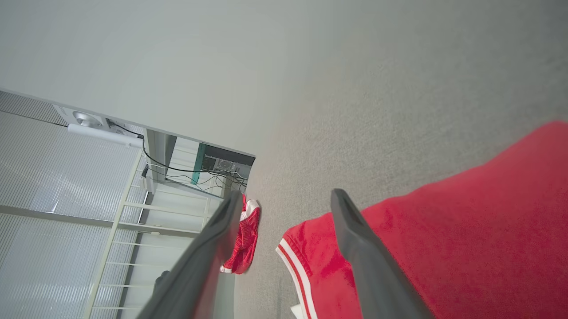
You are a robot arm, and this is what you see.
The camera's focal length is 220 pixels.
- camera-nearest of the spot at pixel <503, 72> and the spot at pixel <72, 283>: spot at pixel <503, 72>
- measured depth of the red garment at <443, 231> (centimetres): 11
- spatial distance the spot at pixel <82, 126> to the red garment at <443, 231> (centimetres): 156
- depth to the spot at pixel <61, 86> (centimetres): 75
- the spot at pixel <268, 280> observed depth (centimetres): 34
